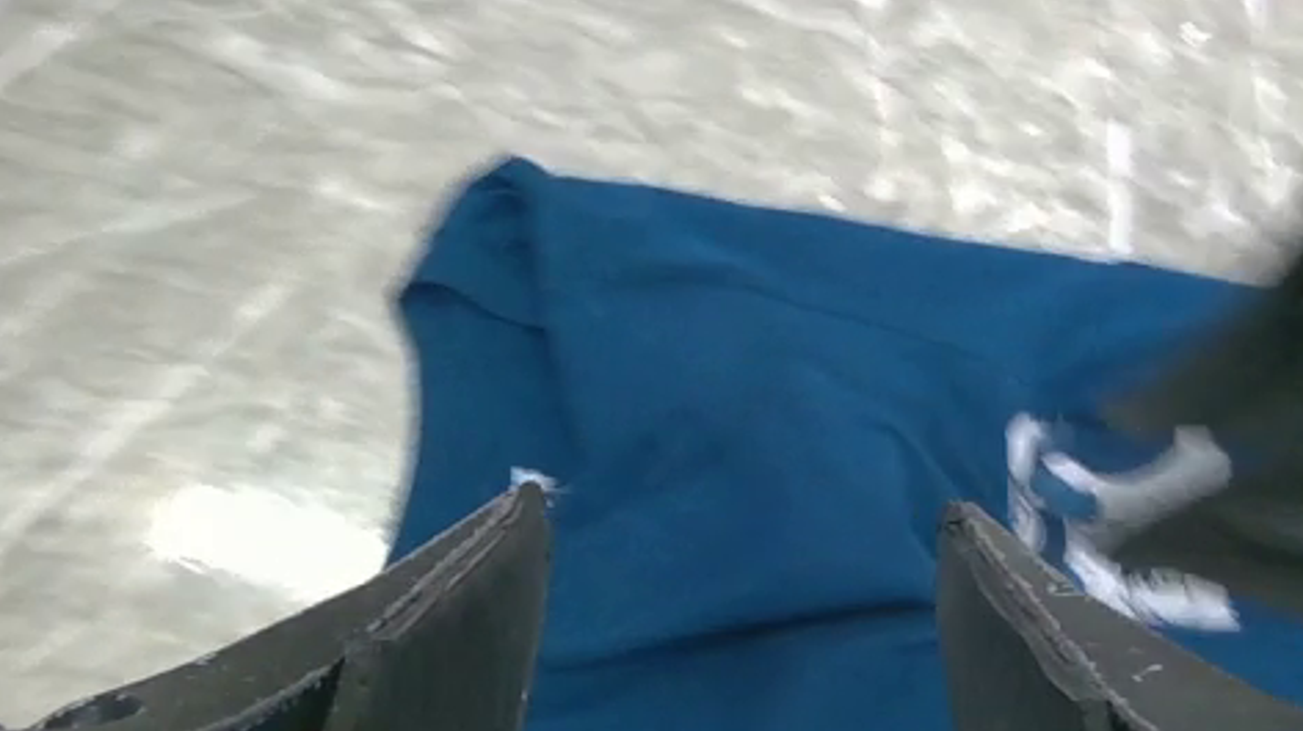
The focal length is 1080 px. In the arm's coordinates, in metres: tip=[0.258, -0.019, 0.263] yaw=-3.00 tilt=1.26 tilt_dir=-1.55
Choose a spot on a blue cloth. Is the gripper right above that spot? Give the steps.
Blue cloth: at (752, 393)
Going straight down, the gripper lands at: (526, 687)
Offset right in the image ≈ 0.076 m
Offset up in the image ≈ 0.115 m
Image right, in the arm's axes = (cos(yaw), sin(yaw)) = (cos(-3.00), sin(-3.00)) = (-0.990, -0.141)
Image up, in the arm's axes = (-sin(yaw), cos(yaw)) = (0.141, -0.990)
Move = offset right × image right + offset up × image up = 0.076 × (-0.990, -0.141) + 0.115 × (0.141, -0.990) = (-0.059, -0.125) m
Target = tip + move = (0.258, -0.019) + (-0.059, -0.125) = (0.199, -0.144) m
Length of the move = √((-0.059)² + (-0.125)²) = 0.138 m
Lined up (within 0.02 m)? 0.138 ≥ 0.02, so no
